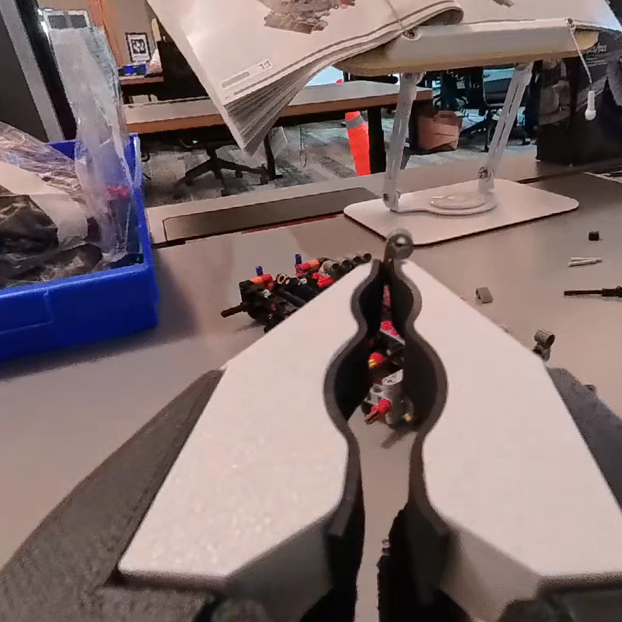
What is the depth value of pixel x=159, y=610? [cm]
6.2
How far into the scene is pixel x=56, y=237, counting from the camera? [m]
0.446
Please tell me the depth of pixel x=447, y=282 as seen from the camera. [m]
0.428
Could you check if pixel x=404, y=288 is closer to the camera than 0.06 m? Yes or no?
No
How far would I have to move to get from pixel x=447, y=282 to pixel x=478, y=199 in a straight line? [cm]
19.8
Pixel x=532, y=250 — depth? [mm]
463
